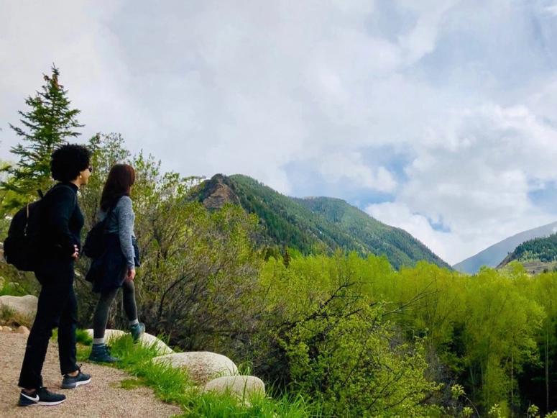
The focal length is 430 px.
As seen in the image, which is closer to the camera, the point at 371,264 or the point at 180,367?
the point at 180,367

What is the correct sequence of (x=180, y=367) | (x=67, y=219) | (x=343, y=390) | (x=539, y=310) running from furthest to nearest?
(x=539, y=310) > (x=343, y=390) > (x=180, y=367) > (x=67, y=219)

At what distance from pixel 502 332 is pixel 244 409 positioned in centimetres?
3074

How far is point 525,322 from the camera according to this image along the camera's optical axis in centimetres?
2866

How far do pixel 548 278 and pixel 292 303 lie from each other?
3493 cm

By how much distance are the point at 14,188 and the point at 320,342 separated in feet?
65.7

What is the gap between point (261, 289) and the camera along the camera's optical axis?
8.80 meters

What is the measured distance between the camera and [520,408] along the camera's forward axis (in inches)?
1207

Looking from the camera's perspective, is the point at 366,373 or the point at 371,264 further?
the point at 371,264

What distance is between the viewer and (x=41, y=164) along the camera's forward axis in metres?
22.2

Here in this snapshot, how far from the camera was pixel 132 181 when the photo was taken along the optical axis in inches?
181

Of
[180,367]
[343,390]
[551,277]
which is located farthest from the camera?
[551,277]

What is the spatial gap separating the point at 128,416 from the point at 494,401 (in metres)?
30.4

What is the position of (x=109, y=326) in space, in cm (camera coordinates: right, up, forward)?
(-289, -201, 736)

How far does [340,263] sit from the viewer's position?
58.2ft

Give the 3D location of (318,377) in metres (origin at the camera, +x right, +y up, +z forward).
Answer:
(0.70, -2.99, 7.66)

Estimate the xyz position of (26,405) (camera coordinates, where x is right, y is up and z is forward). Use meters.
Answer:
(-1.88, -1.47, 3.22)

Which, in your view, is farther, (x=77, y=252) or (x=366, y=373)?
(x=366, y=373)

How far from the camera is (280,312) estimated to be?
869 centimetres

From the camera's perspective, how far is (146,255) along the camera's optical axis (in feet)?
25.2

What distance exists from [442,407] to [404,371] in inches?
56.7

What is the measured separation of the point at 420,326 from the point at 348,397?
2286 centimetres

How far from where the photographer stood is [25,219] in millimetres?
3455
